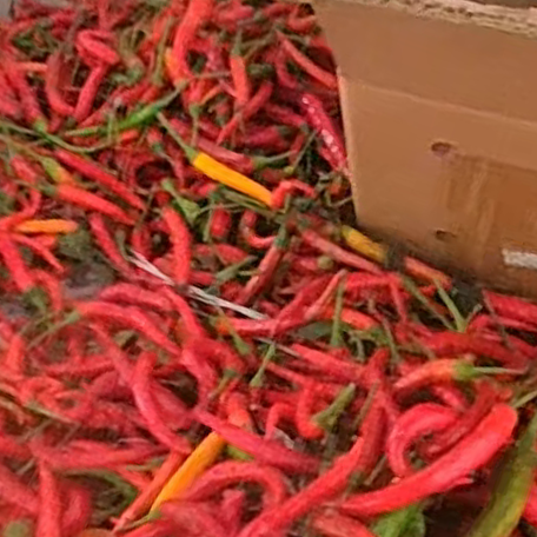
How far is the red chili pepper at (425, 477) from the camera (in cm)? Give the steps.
Edges: (350, 515), (516, 409)
Real span ≈ 6.9 cm
Span in pixels = √((516 − 350)² + (515 − 409)²) = 197 px
Focal length ≈ 770 px
Depth = focal length × real span ÷ span in pixels = 770 × 6.9 ÷ 197 = 27.0 cm
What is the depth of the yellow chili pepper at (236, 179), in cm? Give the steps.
Edges: (192, 158), (272, 203)
Real span ≈ 5.7 cm
Span in pixels = √((272 − 192)² + (203 − 158)²) = 92 px
Depth = focal length × real span ÷ span in pixels = 770 × 5.7 ÷ 92 = 47.7 cm
